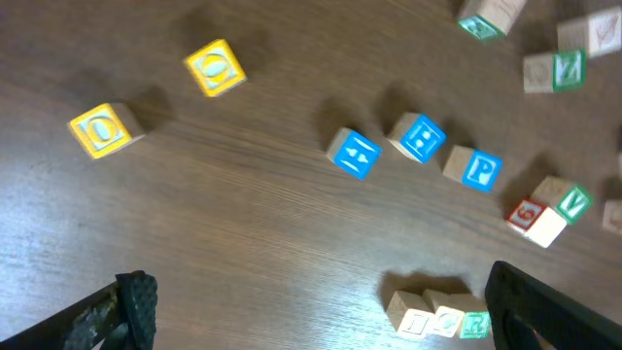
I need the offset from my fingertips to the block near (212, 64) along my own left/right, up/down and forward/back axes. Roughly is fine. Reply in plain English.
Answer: It needs 3 inches to the left, 2 inches up and 6 inches forward.
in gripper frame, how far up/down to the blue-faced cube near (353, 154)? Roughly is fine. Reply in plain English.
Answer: For the arm to point straight at the blue-faced cube near (353, 154), its up/down shift in gripper coordinates is 1 inch down.
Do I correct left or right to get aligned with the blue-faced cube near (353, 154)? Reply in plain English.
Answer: Pretty sure it's right.
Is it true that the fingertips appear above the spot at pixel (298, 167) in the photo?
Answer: No.
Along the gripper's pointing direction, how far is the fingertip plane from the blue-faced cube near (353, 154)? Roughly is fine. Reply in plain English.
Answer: 6 inches.
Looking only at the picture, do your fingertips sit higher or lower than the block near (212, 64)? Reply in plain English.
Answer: In the picture, the fingertips appear lower than the block near (212, 64).
